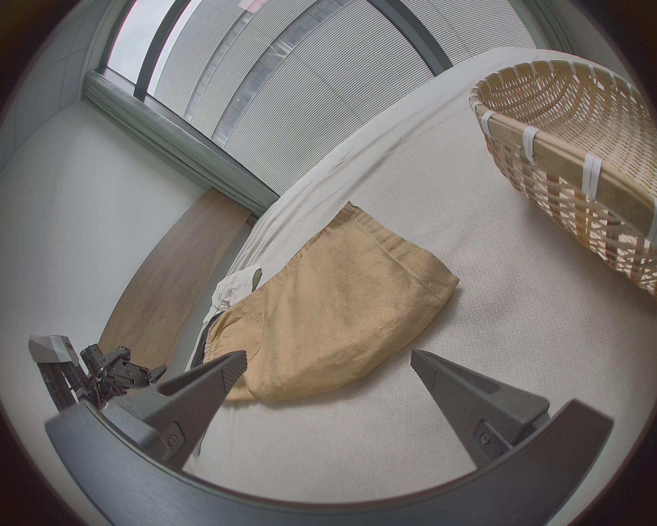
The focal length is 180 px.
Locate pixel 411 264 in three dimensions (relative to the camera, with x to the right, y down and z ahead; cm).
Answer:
(7.0, 0.1, 13.9)

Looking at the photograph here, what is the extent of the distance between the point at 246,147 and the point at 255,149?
69 millimetres

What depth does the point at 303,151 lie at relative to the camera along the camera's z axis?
41.18 inches

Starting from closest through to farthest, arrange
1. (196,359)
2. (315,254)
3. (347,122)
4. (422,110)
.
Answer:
(315,254) → (422,110) → (196,359) → (347,122)

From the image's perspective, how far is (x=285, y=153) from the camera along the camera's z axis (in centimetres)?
106.8

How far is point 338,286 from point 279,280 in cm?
17.5

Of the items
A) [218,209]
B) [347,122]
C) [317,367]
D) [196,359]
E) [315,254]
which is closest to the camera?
[317,367]

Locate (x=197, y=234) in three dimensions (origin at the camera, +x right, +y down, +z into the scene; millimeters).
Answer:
(-850, -191, 984)

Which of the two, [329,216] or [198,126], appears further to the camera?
[198,126]

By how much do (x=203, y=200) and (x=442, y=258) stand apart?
146.1cm

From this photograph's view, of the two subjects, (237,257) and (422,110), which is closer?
(422,110)

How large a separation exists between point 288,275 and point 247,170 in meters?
1.240

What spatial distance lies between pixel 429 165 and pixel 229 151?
141.4 centimetres

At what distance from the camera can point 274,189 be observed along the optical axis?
1.287m

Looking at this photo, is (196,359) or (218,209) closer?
(196,359)

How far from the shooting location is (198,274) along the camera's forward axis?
90.8cm

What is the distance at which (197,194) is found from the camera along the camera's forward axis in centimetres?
115.0

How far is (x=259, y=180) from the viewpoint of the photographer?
4.070 ft

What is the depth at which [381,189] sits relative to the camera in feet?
0.891

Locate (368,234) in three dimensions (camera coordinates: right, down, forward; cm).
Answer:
(5.2, -3.7, 22.4)

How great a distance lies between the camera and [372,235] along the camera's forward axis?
0.215 m

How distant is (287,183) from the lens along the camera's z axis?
1238 millimetres

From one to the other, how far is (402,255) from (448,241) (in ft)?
0.146
